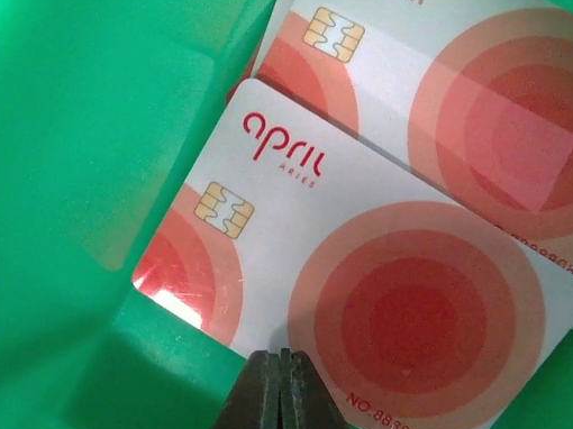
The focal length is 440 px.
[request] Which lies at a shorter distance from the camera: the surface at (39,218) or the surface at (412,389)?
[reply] The surface at (39,218)
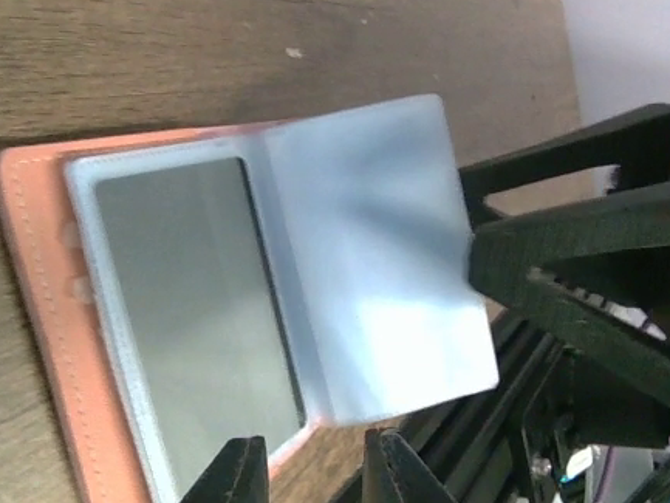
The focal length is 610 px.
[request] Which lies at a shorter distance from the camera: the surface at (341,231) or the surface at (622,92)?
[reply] The surface at (341,231)
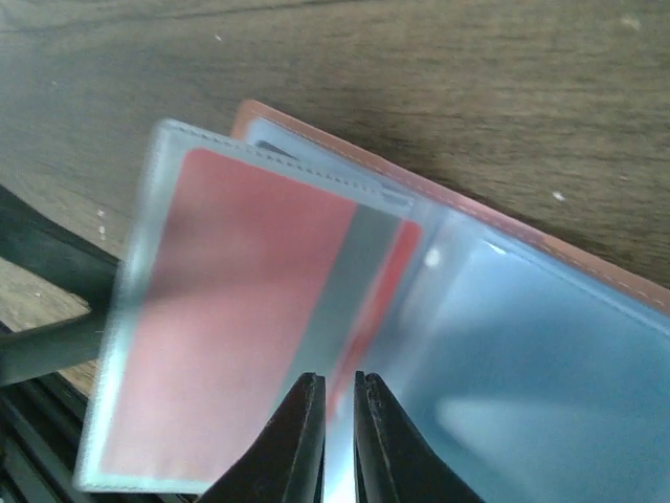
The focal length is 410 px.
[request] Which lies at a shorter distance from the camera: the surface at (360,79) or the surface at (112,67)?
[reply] The surface at (360,79)
